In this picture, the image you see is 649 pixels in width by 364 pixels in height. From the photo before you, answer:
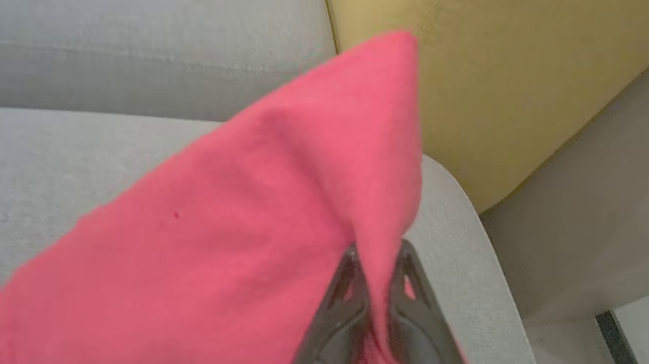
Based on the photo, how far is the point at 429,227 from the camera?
1.036ft

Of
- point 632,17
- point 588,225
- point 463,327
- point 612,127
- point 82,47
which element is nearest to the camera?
point 463,327

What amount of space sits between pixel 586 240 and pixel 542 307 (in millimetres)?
164

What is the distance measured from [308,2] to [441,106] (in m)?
0.235

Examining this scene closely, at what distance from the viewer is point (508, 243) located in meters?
0.652

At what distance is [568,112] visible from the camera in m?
0.432

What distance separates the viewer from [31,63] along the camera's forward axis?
385mm

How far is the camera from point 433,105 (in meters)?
0.412

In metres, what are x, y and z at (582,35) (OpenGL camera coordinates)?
(0.246, 0.141, -0.345)

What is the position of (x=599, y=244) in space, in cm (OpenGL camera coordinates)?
(39.2, -8.6, -48.8)

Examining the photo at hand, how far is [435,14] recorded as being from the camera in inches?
13.86

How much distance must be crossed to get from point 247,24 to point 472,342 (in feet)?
1.315

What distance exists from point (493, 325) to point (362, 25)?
36.4 centimetres

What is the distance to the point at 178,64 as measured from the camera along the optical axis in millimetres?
413

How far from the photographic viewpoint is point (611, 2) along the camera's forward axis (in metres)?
0.319

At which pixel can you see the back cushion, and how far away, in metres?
[497, 29], 0.340 metres

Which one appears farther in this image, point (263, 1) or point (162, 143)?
point (263, 1)

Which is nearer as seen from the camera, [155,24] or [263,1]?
[155,24]
